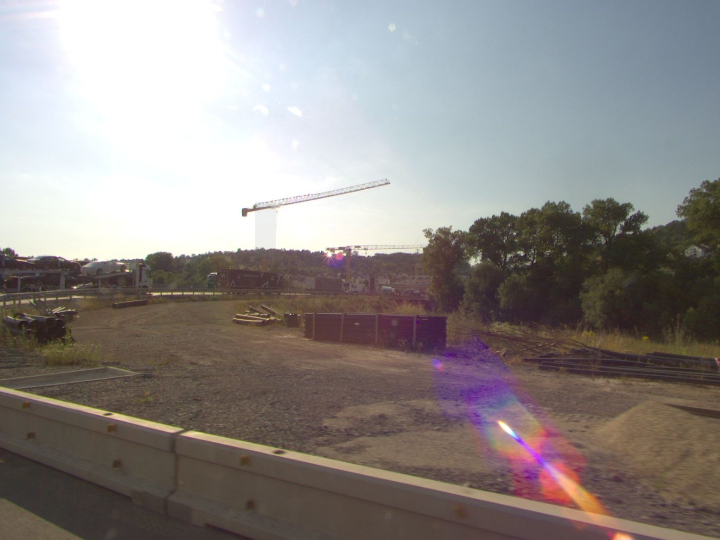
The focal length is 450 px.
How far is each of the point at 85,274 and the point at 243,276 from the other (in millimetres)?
27226

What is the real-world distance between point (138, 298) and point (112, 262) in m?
10.5

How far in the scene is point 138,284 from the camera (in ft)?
196

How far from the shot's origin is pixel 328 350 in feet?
46.5

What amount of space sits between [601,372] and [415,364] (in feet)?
14.2

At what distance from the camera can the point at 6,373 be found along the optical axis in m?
8.45

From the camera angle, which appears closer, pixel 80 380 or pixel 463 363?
pixel 80 380

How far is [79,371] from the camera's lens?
874 centimetres

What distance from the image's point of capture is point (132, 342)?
16.5m

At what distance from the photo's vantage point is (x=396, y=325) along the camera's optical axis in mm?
15028

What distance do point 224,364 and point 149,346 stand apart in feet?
16.0

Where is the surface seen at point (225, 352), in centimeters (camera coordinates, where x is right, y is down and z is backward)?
(-386, 230, -1324)

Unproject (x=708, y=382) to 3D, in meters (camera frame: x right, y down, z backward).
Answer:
(7.19, 2.24, -9.02)

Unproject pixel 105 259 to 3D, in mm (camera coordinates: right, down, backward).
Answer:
(-30727, -1236, -56481)

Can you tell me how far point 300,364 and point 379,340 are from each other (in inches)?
176

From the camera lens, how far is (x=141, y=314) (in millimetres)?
37567

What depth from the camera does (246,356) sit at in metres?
12.5

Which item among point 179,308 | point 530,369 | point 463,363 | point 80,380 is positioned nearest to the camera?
point 80,380

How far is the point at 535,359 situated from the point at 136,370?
926 centimetres

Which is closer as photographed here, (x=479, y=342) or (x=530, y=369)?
(x=530, y=369)

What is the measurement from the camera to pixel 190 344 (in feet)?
49.4

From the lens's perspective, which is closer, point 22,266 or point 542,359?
point 542,359

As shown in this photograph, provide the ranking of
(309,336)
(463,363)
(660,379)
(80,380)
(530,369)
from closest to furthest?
(80,380) < (660,379) < (530,369) < (463,363) < (309,336)
